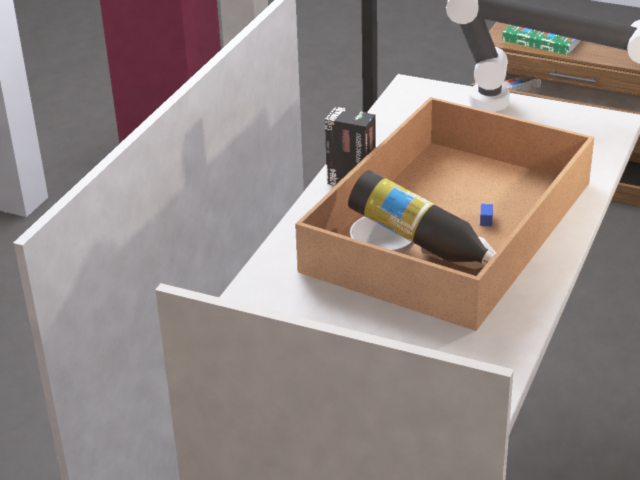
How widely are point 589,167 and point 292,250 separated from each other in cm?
69.3

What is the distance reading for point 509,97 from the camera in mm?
3121

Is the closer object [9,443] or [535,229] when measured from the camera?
[535,229]

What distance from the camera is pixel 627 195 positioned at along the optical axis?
422.8 cm

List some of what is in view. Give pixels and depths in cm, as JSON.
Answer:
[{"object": "block", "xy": [486, 215], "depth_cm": 267.2}, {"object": "box", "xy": [347, 141], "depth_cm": 276.4}]

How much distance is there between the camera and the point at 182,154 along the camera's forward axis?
288.1 cm

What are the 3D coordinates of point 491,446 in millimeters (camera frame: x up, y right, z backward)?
(-352, 292, -2150)

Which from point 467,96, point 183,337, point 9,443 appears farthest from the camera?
point 9,443

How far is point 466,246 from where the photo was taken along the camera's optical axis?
2.46m

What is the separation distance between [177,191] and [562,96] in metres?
1.91

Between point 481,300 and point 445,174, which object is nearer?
point 481,300

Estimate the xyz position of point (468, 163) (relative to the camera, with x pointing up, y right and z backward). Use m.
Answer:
(0.176, 0.342, -2.903)

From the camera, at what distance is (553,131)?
2793mm

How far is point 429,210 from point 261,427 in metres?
0.54

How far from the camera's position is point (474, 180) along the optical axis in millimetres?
2842

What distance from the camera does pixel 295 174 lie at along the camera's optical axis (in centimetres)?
355.2

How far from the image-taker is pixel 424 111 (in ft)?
9.52

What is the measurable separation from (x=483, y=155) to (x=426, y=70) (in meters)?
2.25
